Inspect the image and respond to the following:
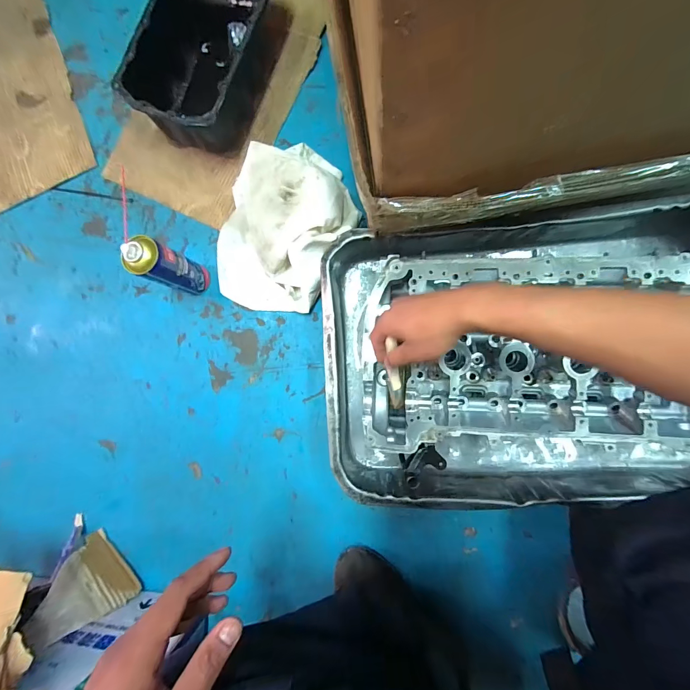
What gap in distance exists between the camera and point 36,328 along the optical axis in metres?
0.719

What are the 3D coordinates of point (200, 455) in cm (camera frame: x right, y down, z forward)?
(-28.8, 22.0, 66.1)

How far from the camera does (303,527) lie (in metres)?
0.630

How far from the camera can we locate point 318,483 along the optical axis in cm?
63.1

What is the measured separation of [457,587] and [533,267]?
54.3 cm

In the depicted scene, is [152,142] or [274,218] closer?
[274,218]

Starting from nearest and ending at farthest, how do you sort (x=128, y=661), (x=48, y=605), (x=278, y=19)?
(x=128, y=661) → (x=48, y=605) → (x=278, y=19)

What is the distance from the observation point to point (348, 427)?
0.611 m

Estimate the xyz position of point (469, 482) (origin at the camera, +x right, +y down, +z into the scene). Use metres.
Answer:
(0.208, 0.228, 0.554)

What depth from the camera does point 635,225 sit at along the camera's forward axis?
1.808 ft

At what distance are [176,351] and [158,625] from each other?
53.0 centimetres

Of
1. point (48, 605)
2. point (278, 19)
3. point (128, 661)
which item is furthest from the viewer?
point (278, 19)

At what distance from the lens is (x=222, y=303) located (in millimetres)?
662

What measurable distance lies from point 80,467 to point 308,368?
53.7cm

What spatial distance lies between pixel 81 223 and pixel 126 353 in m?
0.302

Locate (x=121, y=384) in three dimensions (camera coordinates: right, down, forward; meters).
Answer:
(-0.462, 0.083, 0.689)

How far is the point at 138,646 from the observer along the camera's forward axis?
216 mm

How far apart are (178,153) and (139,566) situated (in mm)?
842

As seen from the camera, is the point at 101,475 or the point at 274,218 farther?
the point at 101,475

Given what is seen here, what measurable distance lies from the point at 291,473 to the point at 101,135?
81.9 centimetres

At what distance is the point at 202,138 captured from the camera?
0.621m

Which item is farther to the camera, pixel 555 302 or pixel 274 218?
pixel 274 218

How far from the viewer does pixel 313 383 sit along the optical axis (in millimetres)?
635
